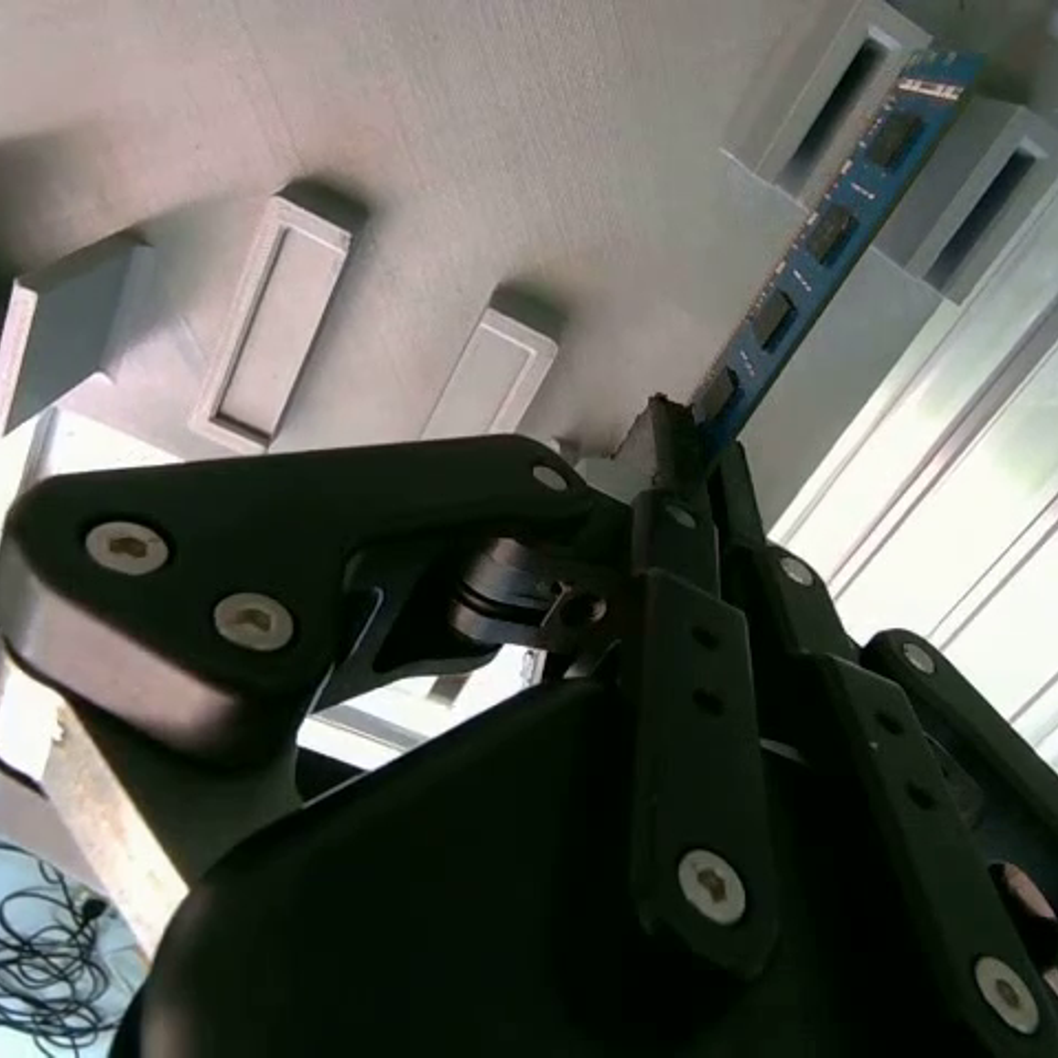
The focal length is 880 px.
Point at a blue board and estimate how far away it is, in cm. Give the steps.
Position in the image: (922, 104)
Edge pixels: (703, 443), (954, 54)
Span in the image = √((954 − 703)² + (443 − 54)²) = 463 px
True span ≈ 7.4 cm
Distance = focal length × true span / span in the image = 880 × 7.4 / 463 = 14.1 cm
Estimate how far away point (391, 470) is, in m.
0.104
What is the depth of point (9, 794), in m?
0.082
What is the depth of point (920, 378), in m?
0.214
